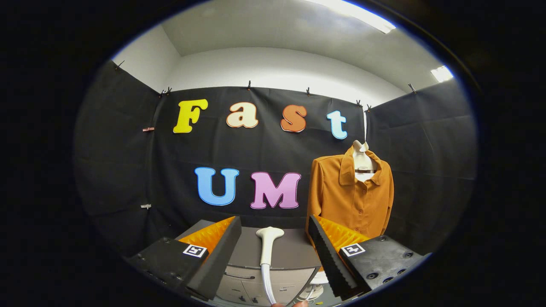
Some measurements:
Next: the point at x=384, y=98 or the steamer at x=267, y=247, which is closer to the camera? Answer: The steamer at x=267, y=247.
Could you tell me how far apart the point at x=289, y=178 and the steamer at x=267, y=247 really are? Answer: About 64.0 cm.
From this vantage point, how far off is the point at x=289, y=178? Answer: About 100.6 cm.
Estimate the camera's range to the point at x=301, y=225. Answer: About 98.9 cm.
